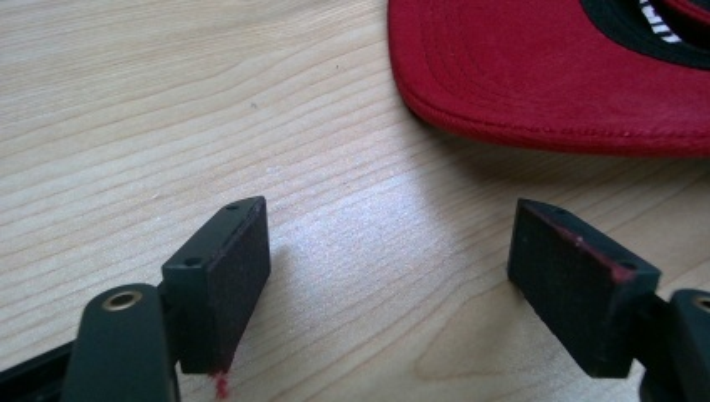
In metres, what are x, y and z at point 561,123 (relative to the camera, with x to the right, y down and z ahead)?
(0.061, -0.024, 0.107)

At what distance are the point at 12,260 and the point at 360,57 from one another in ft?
0.445

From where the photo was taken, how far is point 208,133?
0.129 m

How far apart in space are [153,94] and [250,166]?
0.054 m

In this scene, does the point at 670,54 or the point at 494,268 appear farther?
the point at 670,54

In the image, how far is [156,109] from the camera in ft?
0.442

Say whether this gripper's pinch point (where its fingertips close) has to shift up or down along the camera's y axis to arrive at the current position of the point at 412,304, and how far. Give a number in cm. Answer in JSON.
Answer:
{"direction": "down", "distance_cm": 2.3}

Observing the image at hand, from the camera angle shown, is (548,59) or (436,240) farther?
(548,59)

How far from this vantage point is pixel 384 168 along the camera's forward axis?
12.2 centimetres

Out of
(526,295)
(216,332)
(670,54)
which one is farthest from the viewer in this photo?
(670,54)

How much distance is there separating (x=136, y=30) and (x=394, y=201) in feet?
0.452

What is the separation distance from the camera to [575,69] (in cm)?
13.1

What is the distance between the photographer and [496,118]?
11.3 centimetres

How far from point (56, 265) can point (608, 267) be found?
139mm

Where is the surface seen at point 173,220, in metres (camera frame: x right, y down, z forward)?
(-0.057, 0.005, 0.113)

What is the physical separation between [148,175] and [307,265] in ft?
0.210

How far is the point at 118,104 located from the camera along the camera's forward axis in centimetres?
13.6

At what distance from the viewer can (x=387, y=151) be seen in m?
0.126

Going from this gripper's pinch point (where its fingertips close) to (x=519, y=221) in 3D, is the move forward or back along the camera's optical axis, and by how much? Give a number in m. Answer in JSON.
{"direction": "back", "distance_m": 0.026}

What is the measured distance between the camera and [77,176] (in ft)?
0.394

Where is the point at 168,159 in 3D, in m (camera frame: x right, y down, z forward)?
(-0.065, -0.015, 0.123)

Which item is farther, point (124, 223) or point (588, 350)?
point (124, 223)

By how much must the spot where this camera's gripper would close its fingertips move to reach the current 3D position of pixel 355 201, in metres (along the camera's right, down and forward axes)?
(-0.010, -0.006, 0.004)

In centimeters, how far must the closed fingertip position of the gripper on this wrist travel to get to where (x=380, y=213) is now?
0.3

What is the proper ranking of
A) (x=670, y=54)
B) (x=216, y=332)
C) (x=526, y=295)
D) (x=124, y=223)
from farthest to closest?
(x=670, y=54), (x=124, y=223), (x=526, y=295), (x=216, y=332)

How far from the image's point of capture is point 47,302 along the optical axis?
100 millimetres
